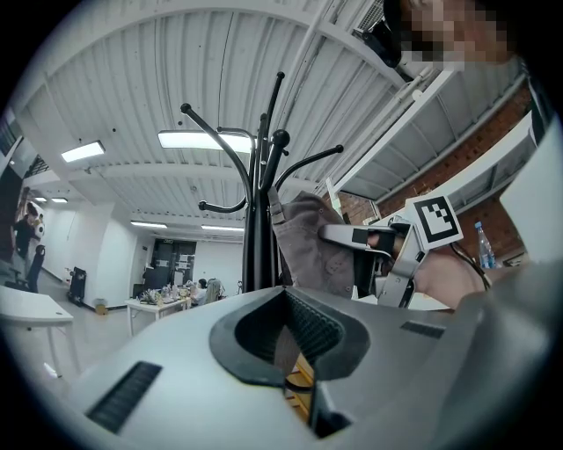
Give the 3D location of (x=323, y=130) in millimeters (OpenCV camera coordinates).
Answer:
(555, -1259, 1543)

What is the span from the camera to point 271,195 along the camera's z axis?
216 millimetres

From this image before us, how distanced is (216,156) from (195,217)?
2.401 metres

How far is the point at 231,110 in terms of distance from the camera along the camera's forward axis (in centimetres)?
119.8

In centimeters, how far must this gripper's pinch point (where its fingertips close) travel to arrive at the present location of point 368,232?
11.5

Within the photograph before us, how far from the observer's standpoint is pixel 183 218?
10.918 ft

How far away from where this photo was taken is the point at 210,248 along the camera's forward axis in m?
4.486

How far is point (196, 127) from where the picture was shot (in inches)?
50.97

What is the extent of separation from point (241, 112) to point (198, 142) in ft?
2.003

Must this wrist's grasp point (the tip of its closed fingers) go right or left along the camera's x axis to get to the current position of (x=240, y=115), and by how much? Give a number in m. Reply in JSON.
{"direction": "left", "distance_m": 0.498}

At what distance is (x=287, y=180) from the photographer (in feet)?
7.615

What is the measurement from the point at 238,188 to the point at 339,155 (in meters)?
1.956

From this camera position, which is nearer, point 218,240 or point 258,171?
point 258,171

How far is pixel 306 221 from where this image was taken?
187 mm

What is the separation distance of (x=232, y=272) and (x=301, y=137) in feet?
14.844

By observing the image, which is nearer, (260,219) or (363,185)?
(260,219)

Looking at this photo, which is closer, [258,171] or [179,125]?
[258,171]

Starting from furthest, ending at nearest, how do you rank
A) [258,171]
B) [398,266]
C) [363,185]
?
1. [363,185]
2. [258,171]
3. [398,266]

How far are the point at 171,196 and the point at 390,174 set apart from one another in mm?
3735

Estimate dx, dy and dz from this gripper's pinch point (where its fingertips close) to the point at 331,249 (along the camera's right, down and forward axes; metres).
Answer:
(0.063, -0.016, 0.075)

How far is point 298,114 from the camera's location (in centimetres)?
134.2

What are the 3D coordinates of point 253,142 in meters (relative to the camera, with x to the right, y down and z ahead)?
(-0.077, -0.220, 0.325)

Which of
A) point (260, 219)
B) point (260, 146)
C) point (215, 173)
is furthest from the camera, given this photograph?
point (215, 173)

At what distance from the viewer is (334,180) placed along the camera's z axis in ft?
6.623

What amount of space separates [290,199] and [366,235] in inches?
116.28

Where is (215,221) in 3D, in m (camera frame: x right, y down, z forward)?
(-1.919, -0.069, 3.622)

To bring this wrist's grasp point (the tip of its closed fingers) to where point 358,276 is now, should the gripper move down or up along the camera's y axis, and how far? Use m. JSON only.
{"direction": "down", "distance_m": 0.034}
